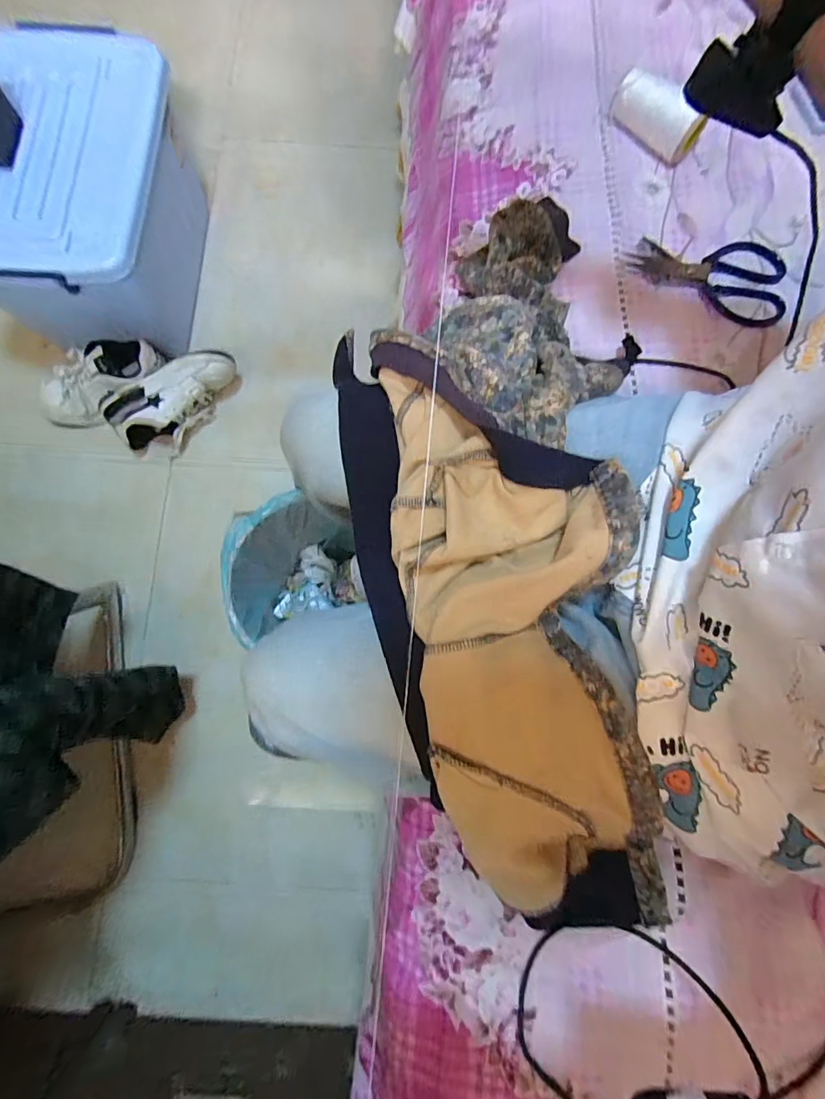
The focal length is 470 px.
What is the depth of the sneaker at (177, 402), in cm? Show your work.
Edges: (114, 431), (236, 363)
Actual span parallel to the image plane ≈ 28.3 cm
Span in the image = √((236 − 114)² + (431 − 363)²) = 140 px
Distance from the camera = focal length × actual span / span in the image = 470 × 28.3 / 140 = 95.0 cm
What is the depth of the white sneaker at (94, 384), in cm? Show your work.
Edges: (56, 425), (143, 340)
Actual span parallel to the image plane ≈ 24.7 cm
Span in the image = √((143 − 56)² + (425 − 340)²) = 122 px
Distance from the camera = focal length × actual span / span in the image = 470 × 24.7 / 122 = 95.2 cm
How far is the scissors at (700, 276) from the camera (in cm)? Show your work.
Edges: (640, 239), (786, 310)
Actual span parallel to the image plane ≈ 19.6 cm
Span in the image = √((786 − 640)² + (310 − 239)²) = 162 px
Distance from the camera = focal length × actual span / span in the image = 470 × 19.6 / 162 = 56.9 cm
